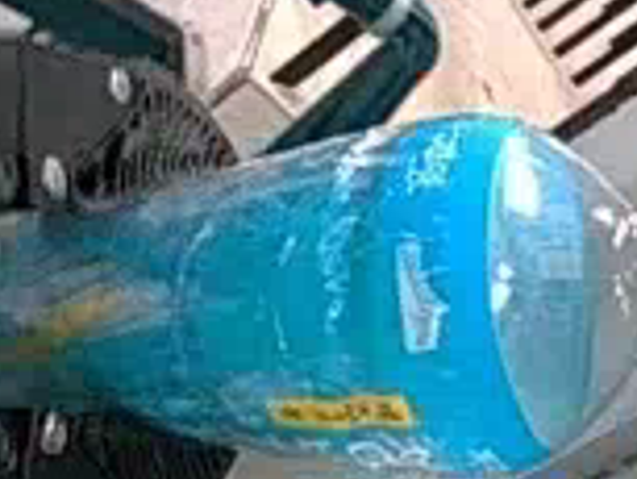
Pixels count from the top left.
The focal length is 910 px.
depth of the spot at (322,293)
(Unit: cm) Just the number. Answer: 11.9
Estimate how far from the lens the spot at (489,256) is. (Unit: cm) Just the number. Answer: 11.3
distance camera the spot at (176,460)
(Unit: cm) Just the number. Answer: 16.0
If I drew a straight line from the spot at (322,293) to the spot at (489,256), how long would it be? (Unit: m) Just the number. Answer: 0.022
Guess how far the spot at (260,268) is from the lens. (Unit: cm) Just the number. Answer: 12.7
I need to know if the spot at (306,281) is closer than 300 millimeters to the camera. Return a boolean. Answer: true
